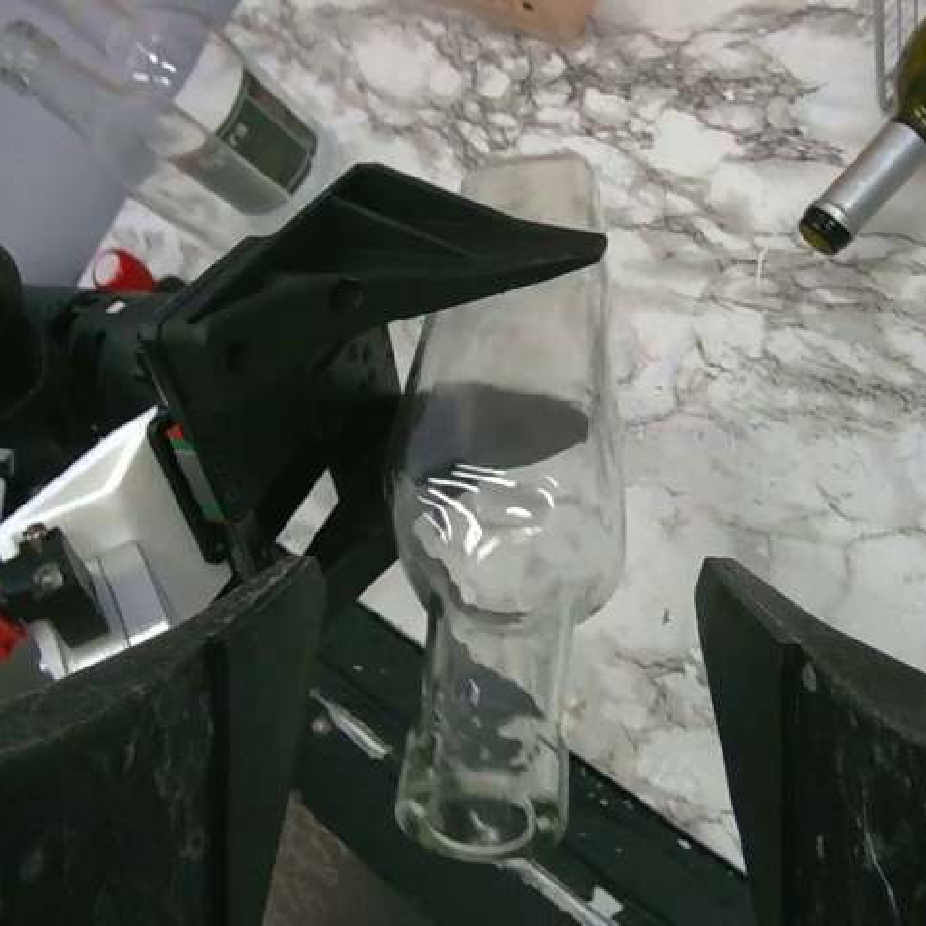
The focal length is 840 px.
Q: For avoiding the black cap seen at column 824, row 232, which lateral direction is correct for the gripper?
A: left
Q: Would the fingertips overshoot the black cap seen at column 824, row 232 if the gripper advanced 57 cm? (yes/no)
A: yes
